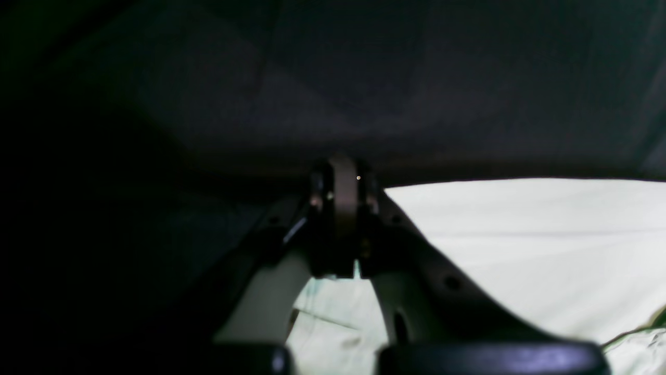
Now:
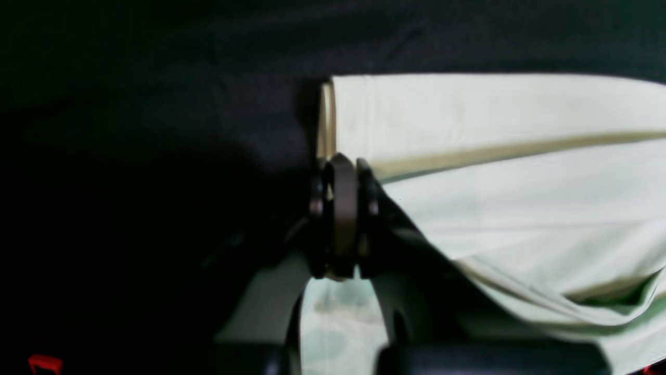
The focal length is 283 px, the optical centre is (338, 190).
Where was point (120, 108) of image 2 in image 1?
[158, 210]
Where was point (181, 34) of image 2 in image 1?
[223, 168]
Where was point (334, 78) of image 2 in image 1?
hidden
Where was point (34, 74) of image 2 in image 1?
[92, 172]
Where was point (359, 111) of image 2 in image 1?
hidden
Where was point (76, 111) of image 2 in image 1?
[120, 206]
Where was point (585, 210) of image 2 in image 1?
hidden
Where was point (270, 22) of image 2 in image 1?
[290, 172]
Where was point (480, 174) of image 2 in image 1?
hidden
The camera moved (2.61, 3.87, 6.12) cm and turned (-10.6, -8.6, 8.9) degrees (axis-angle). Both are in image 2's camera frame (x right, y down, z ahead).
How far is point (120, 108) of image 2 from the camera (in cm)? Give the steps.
In image 1: (158, 210)
Lens distortion: small
Corrected for the turn = (158, 210) rotated by (10.6, 8.6, -8.9) degrees = (214, 180)
Disparity in x = 214 - 120 = 94 px
Pixels from centre = 214 - 338 = -124 px
Depth = (focal length · move right - pixels from centre · move ahead) / disparity = (283 · 2.61 - (-124) · 6.12) / 94 = (738.63 - (-758.88)) / 94 = 1497.51 / 94 = 15.9 cm
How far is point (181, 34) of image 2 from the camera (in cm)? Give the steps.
In image 1: (223, 168)
Lens distortion: small
Corrected for the turn = (223, 168) rotated by (10.6, 8.6, -8.9) degrees = (262, 131)
Disparity in y = 131 - 34 = 97 px
Pixels from centre = 131 - 190 = -59 px
Depth = (focal length · move down - pixels from centre · move ahead) / disparity = (283 · 3.87 - (-59) · 6.12) / 97 = (1095.21 - (-361.08)) / 97 = 1456.29 / 97 = 15.0 cm
